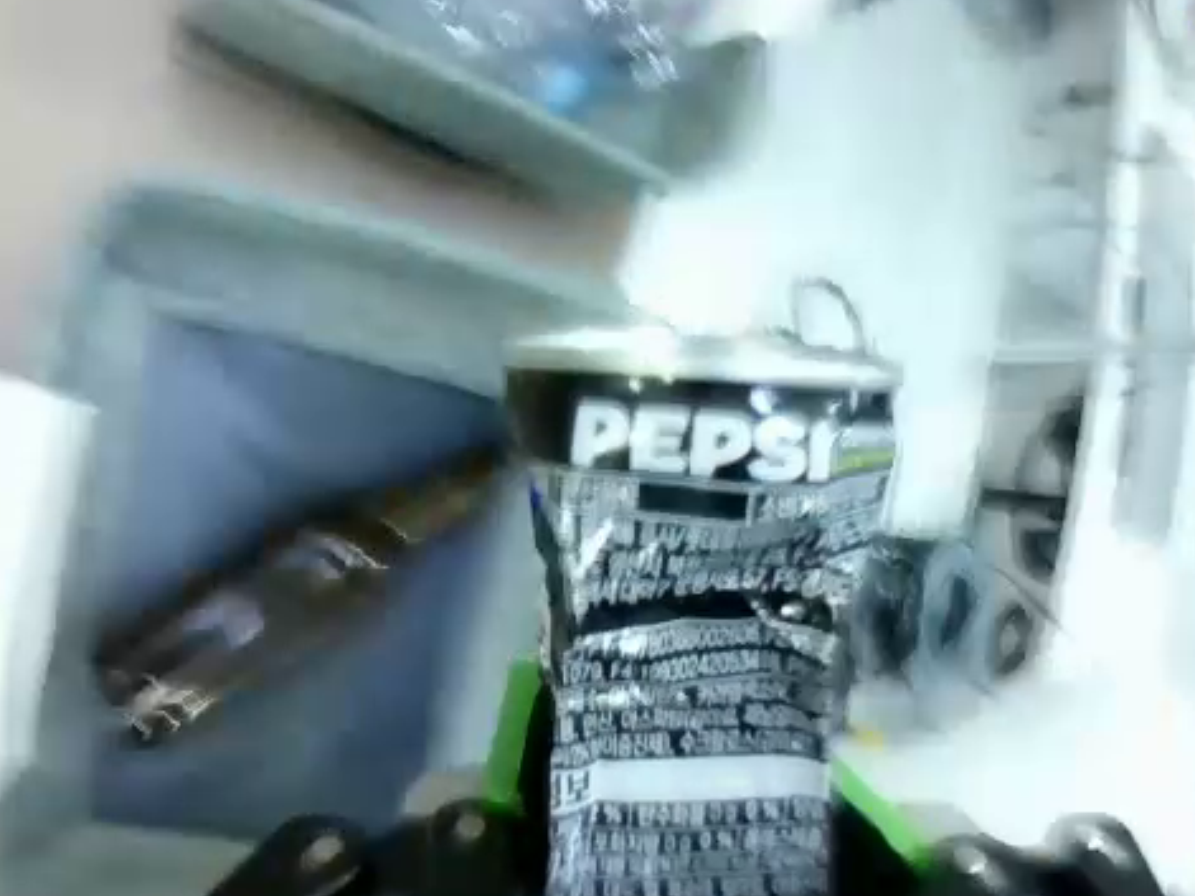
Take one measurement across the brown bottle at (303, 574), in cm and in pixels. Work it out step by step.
Physical size ~ 4.1 cm
Opposite edges: (276, 530), (334, 623)
Size in the image = sqrt((334 - 276)**2 + (623 - 530)**2) = 110 px
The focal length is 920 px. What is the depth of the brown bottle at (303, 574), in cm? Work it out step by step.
Distance = focal length * physical size / size in the image = 920 * 4.1 / 110 = 34.3 cm
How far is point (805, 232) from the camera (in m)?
0.68
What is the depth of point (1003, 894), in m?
0.10
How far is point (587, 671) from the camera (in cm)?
10.7
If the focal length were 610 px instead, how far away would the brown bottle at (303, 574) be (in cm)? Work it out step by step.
Distance = focal length * physical size / size in the image = 610 * 4.1 / 110 = 22.7 cm
